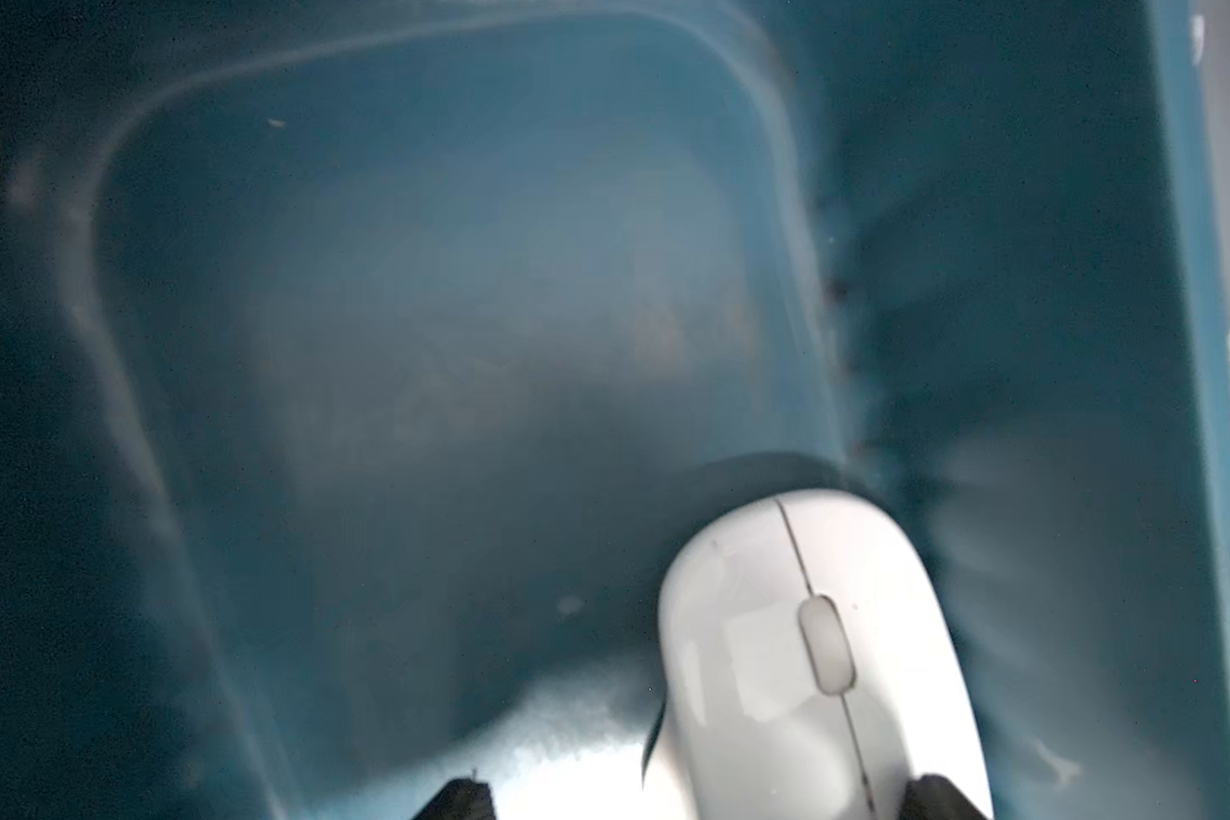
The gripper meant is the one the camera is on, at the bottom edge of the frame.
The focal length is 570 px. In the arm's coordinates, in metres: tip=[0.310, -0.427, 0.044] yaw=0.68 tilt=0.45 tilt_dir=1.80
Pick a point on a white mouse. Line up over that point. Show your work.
White mouse: at (816, 683)
Spot straight below the gripper: (686, 803)
Error right in the picture ~ 0.021 m
Error up in the picture ~ 0.020 m
Picture right, in the arm's axes = (cos(yaw), sin(yaw)) = (cos(0.68), sin(0.68)) = (0.778, 0.629)
Picture up, in the arm's axes = (-sin(yaw), cos(yaw)) = (-0.629, 0.778)
Move = error right * picture right + error up * picture up = 0.021 * (0.778, 0.629) + 0.020 * (-0.629, 0.778) = (0.004, 0.029) m
Target = tip + move = (0.310, -0.427) + (0.004, 0.029) = (0.314, -0.398) m
Distance to move = sqrt(0.004**2 + 0.029**2) = 0.029 m
Lined up already (within 0.02 m)? 0.029 >= 0.02, so no
